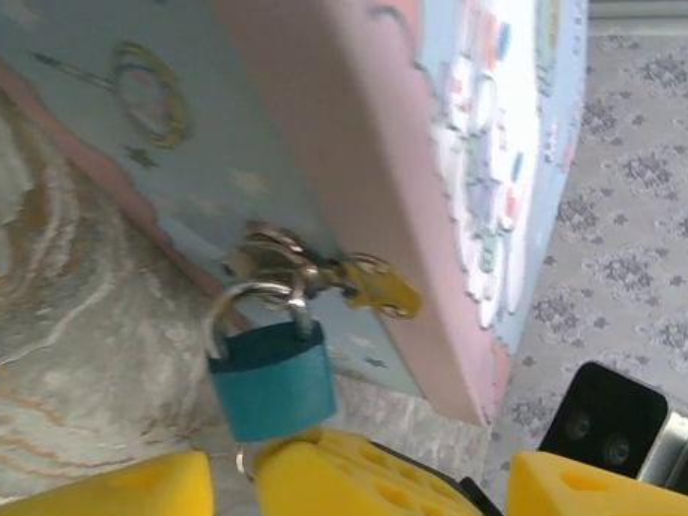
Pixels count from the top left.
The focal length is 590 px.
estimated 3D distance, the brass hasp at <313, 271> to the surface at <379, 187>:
3.2 cm
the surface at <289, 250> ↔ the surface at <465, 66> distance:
4.3 cm
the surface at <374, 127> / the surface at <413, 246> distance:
2.6 cm
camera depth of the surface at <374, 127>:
6.9 cm
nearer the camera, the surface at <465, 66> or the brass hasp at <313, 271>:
the surface at <465, 66>
